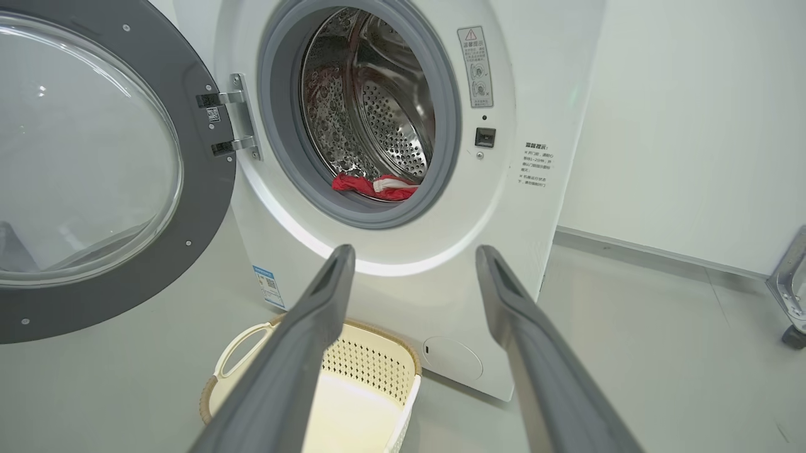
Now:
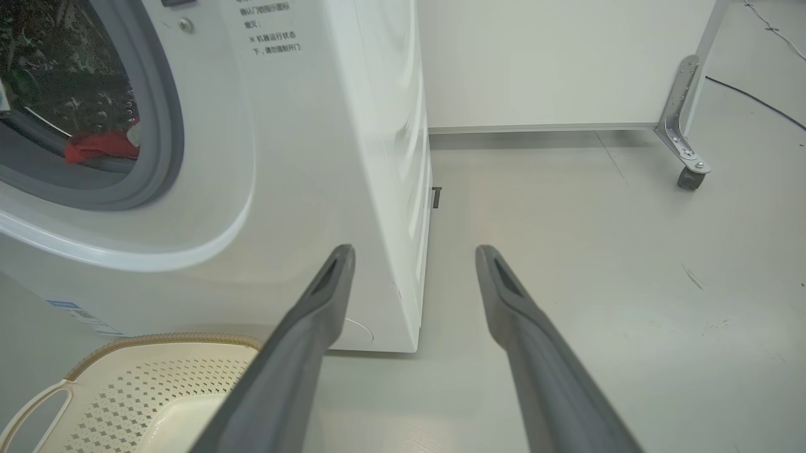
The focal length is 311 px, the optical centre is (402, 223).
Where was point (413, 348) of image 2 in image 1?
[508, 398]
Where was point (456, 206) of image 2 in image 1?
[558, 295]
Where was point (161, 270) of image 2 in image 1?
[361, 272]
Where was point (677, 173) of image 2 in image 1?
[782, 329]
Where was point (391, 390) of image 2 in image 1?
[481, 426]
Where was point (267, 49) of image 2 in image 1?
[526, 182]
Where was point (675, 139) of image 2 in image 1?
[785, 296]
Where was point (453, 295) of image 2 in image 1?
hidden
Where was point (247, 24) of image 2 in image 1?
[522, 169]
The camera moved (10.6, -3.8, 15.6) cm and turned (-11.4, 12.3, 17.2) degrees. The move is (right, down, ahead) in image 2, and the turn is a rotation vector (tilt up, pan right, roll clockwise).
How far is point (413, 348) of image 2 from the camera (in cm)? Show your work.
Match in image 1: (508, 398)
Lens distortion: small
Corrected for the turn = (508, 398) rotated by (11.4, -12.3, -17.2) degrees = (465, 293)
Shift in y = 293 - 348 = -55 px
Pixels from centre = 293 - 223 = 70 px
Depth = (focal length · move down - pixels from centre · move ahead) / shift = (311 · (-3.8) - 70 · 15.6) / (-55) = (-1181.8 - 1092) / (-55) = -2273.8 / (-55) = 41.3 cm
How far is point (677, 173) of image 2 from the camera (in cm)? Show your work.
Match in image 1: (782, 329)
Lens distortion: too large to triangulate
Depth by eye ≈ 67.8 cm
